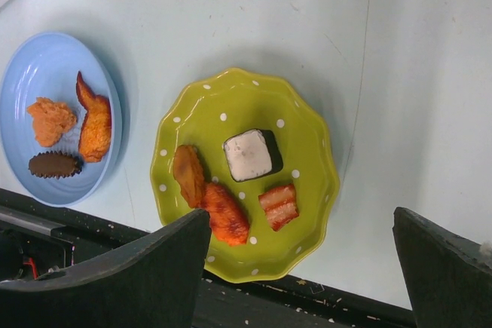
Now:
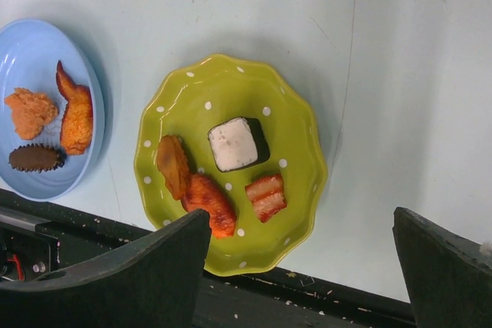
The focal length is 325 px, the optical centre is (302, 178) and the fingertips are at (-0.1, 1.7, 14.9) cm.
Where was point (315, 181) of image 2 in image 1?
[327, 192]
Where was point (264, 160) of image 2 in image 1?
[277, 170]
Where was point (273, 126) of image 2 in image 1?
[287, 138]
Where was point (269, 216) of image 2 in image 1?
[281, 225]
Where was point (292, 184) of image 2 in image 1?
[304, 194]
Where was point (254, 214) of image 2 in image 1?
[267, 223]
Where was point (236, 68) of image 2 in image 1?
[251, 82]
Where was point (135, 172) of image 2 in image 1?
[151, 180]
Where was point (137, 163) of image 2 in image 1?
[153, 171]
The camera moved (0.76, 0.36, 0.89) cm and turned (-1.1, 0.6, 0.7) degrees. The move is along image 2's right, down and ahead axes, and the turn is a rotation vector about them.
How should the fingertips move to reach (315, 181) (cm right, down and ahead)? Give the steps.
In image 1: (327, 192)
Lens distortion: small
Corrected for the turn = (327, 192) rotated by (1.1, -0.6, -0.7) degrees = (324, 185)
Parallax in x = 324 − 315 = 9 px, too small to triangulate
Estimated depth ≈ 26.5 cm
Right of the camera = (x − centre x) × depth / focal length = (315 − 302) × 26.5 / 325 = 1.1 cm
Down from the camera = (y − centre y) × depth / focal length = (181 − 178) × 26.5 / 325 = 0.2 cm
From the fingertips = (right, down, depth) − fingertips = (1.1, 0.2, 26.5) − (-0.1, 1.7, 14.9) = (1.2, -1.5, 11.6) cm
Between the fingers? no
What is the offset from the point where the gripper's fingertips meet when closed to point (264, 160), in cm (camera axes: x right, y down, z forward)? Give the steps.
In image 1: (277, 170)
Lens distortion: small
Corrected for the turn = (277, 170) rotated by (1.1, -0.6, -0.7) degrees = (273, 164)
Parallax in x = 273 − 264 = 9 px, too small to triangulate
Estimated depth ≈ 27.6 cm
Right of the camera = (x − centre x) × depth / focal length = (264 − 302) × 27.6 / 325 = -3.2 cm
Down from the camera = (y − centre y) × depth / focal length = (160 − 178) × 27.6 / 325 = -1.5 cm
From the fingertips = (right, down, depth) − fingertips = (-3.2, -1.5, 27.6) − (-0.1, 1.7, 14.9) = (-3.1, -3.2, 12.7) cm
Between the fingers? no
